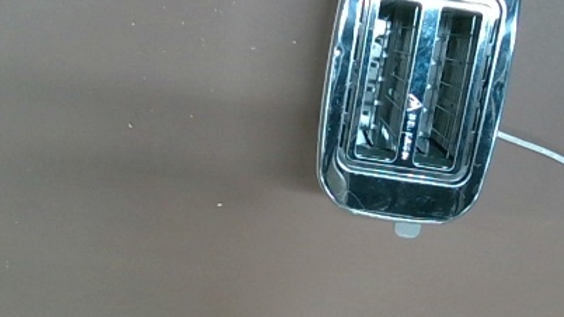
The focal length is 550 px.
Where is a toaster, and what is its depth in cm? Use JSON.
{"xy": [417, 94], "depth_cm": 45.6}
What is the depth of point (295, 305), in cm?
68.7
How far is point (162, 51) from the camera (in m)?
0.625
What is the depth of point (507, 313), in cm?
69.1
